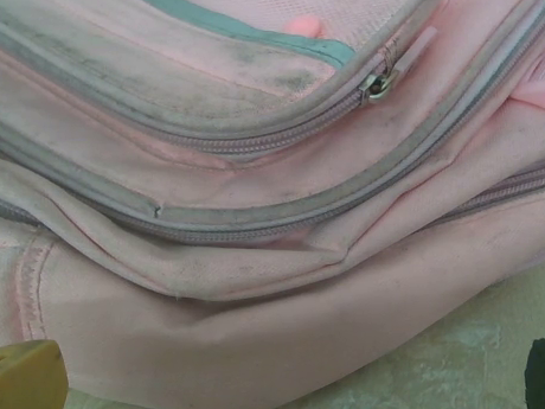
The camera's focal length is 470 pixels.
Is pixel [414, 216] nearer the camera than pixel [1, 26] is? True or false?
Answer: True.
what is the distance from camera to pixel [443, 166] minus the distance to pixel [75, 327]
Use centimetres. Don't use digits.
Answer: Two centimetres.
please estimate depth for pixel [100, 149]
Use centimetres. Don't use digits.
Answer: Sixteen centimetres.
